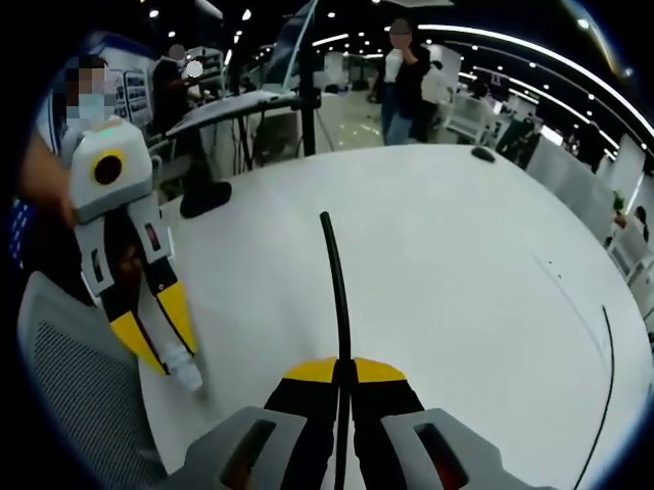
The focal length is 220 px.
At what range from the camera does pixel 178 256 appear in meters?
0.239

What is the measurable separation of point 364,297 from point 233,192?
0.964 feet

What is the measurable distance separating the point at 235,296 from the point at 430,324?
0.201 m

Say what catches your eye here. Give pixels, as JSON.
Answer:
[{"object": "black cable", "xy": [336, 277]}]

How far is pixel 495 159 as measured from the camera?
1.864ft

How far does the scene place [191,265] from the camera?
0.231m

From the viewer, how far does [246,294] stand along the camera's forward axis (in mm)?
210

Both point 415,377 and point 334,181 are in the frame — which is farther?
point 334,181

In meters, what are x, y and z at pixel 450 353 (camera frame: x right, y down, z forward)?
(0.108, 0.095, 0.169)

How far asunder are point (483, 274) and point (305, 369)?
258 millimetres

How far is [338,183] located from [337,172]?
46 mm

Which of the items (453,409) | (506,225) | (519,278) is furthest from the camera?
(506,225)

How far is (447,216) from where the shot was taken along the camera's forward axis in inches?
12.40

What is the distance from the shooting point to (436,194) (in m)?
0.362

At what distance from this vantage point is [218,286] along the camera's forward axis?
8.39 inches

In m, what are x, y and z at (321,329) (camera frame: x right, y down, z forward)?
(-0.014, 0.069, 0.189)

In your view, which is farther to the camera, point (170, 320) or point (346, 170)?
point (346, 170)

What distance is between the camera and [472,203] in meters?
0.353
